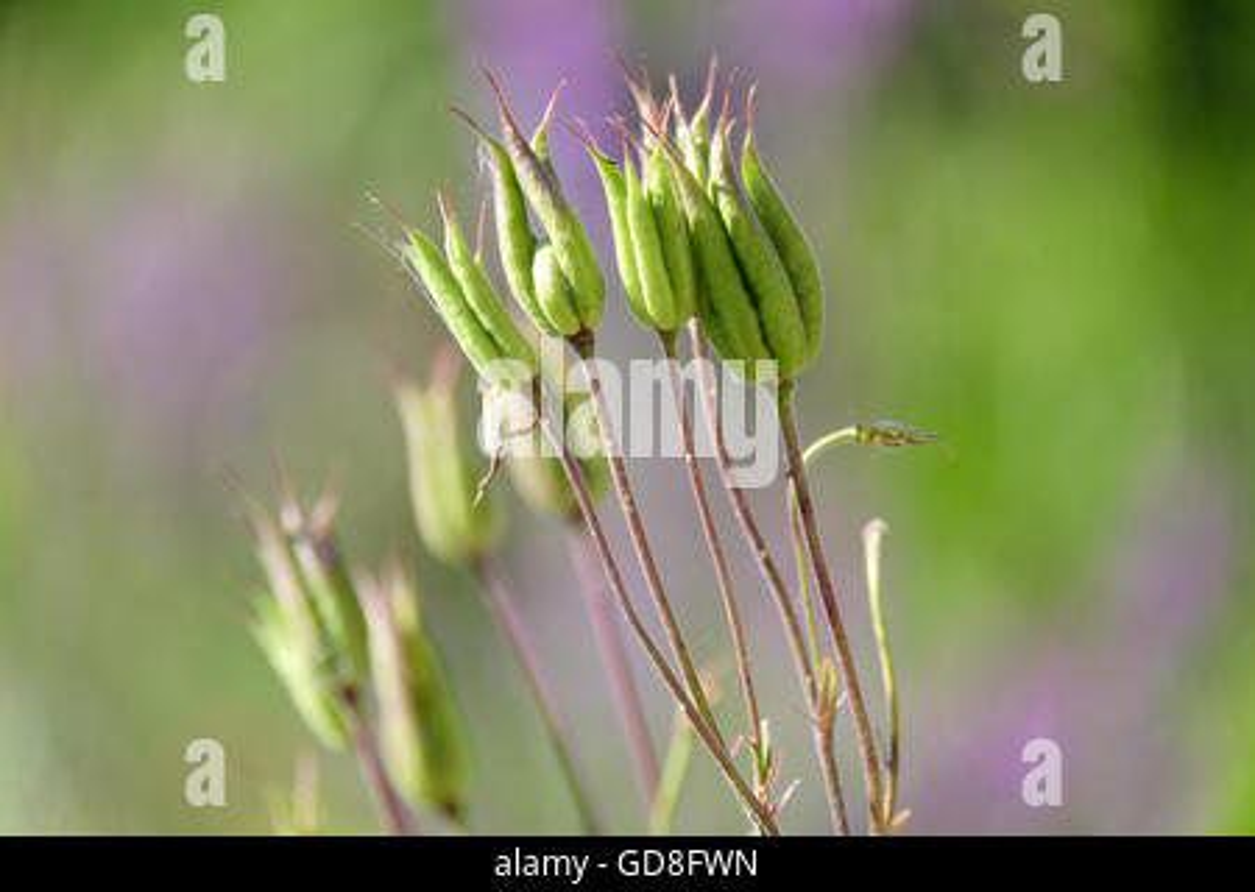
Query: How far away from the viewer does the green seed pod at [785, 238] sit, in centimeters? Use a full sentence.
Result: Along the camera's viewing axis, the green seed pod at [785, 238] is 20.6 centimeters out.
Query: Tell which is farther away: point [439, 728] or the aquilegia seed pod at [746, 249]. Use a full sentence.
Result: In terms of distance to the camera, between point [439, 728] and the aquilegia seed pod at [746, 249] the larger belongs to point [439, 728].
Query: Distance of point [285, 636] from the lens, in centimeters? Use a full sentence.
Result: Seen from the camera, point [285, 636] lies at a depth of 24.8 centimeters.
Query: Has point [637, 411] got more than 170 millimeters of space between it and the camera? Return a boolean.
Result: True
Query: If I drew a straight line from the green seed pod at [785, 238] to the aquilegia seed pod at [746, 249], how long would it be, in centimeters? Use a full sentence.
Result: distance from the green seed pod at [785, 238] to the aquilegia seed pod at [746, 249] is roughly 0.5 centimeters
